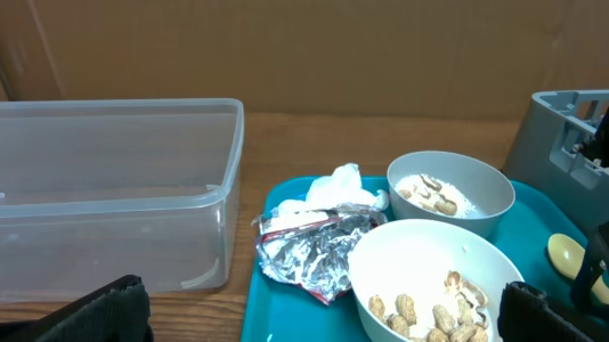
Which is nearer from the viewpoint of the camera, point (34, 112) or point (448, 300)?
point (448, 300)

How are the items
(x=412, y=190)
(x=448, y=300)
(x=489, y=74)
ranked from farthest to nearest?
(x=489, y=74) → (x=412, y=190) → (x=448, y=300)

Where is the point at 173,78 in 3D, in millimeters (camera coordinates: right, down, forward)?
(-211, -151, 609)

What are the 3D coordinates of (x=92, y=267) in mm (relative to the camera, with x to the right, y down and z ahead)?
(-151, 69, 273)

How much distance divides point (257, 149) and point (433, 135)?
0.264 metres

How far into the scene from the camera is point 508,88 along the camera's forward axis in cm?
57.6

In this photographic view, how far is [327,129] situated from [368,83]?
0.105m

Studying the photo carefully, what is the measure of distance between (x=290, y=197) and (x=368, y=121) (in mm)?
259

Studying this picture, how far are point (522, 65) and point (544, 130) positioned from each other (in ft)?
0.736

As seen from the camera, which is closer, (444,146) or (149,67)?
(444,146)

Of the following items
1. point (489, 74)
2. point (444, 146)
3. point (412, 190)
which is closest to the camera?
point (412, 190)

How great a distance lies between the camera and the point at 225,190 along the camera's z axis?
25.4cm

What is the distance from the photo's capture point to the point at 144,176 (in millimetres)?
420

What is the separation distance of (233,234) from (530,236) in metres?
0.285

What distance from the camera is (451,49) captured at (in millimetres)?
551

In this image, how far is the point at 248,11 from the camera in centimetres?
54.5

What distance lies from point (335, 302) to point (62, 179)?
0.328 metres

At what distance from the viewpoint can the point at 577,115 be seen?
43.2 centimetres

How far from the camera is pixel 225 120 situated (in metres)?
0.390

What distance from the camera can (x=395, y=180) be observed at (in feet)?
1.238

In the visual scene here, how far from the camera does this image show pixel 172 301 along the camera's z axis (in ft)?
0.973

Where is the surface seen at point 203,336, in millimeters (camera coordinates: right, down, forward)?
(-72, 119, 270)

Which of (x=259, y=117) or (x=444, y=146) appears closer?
(x=444, y=146)
